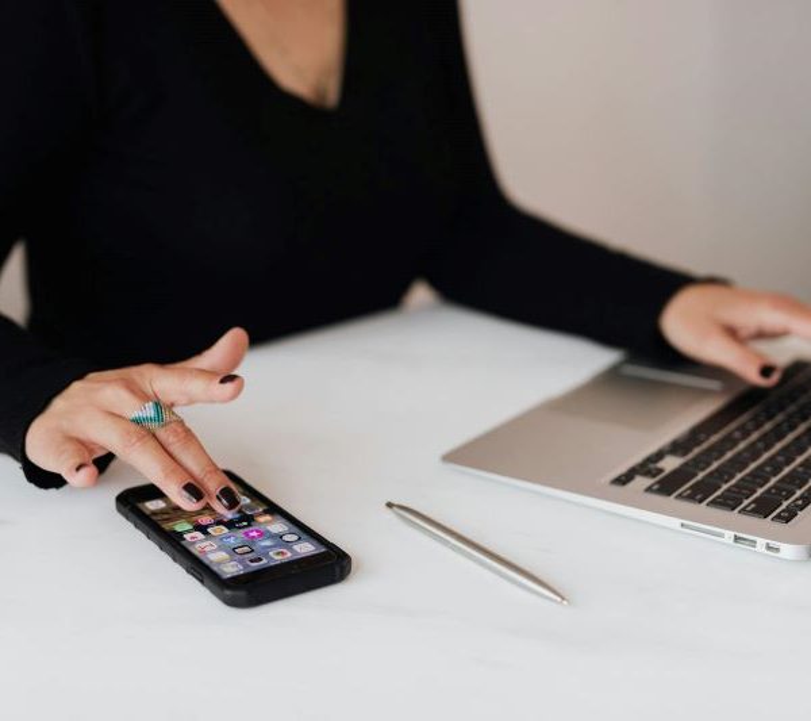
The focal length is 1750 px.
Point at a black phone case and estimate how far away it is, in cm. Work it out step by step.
Location: (250, 585)
Opposite edges: (118, 509), (342, 579)
Size in pixels = √((342 - 118)² + (579 - 509)²) = 235 px
Real size ≈ 13.0 cm
Distance = focal length · real size / size in pixels = 1750 · 13.0 / 235 = 96.8 cm
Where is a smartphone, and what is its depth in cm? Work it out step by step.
Location: (237, 544)
Opposite edges: (118, 509), (345, 576)
Size in pixels = √((345 - 118)² + (576 - 509)²) = 237 px
Real size ≈ 13.5 cm
Distance = focal length · real size / size in pixels = 1750 · 13.5 / 237 = 99.7 cm
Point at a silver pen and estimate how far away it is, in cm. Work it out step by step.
Location: (477, 552)
Opposite edges: (387, 502), (568, 603)
Size in pixels = √((568 - 387)² + (603 - 502)²) = 207 px
Real size ≈ 11.9 cm
Distance = focal length · real size / size in pixels = 1750 · 11.9 / 207 = 100.6 cm
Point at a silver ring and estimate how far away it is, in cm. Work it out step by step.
Location: (154, 415)
Opposite edges: (130, 417), (179, 415)
Size in pixels = √((179 - 130)² + (417 - 415)²) = 49 px
Real size ≈ 3.0 cm
Distance = focal length · real size / size in pixels = 1750 · 3.0 / 49 = 107.1 cm
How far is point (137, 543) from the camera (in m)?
1.033
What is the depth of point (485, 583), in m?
0.986
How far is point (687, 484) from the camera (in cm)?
107.5
